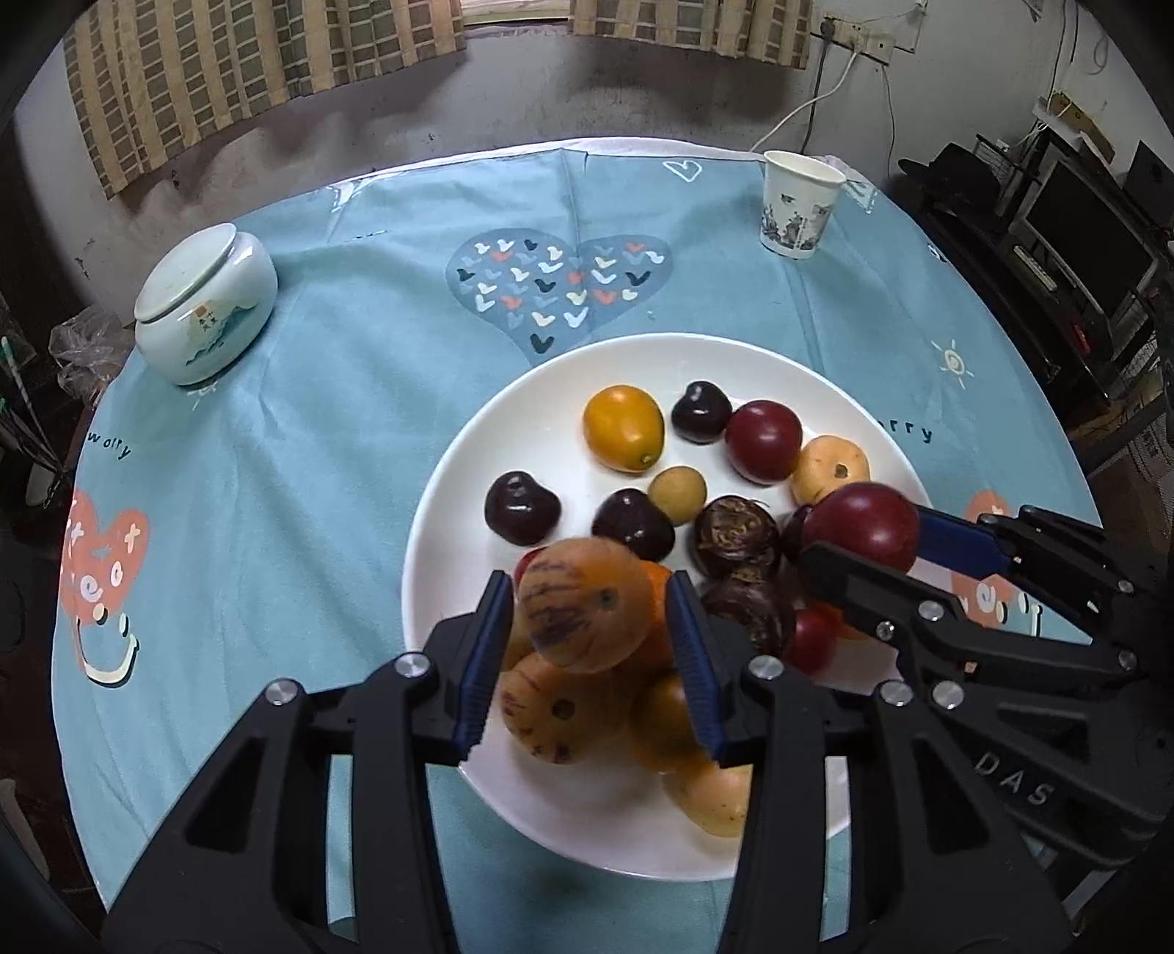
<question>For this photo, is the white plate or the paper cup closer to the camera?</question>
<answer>The white plate</answer>
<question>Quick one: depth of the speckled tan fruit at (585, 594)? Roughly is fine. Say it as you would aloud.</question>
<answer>One hundred eight millimetres</answer>
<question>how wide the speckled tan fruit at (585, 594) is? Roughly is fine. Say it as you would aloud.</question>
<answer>Thirty-five millimetres</answer>
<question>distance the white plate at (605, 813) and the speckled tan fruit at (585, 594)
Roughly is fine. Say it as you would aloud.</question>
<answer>One hundred nine millimetres</answer>
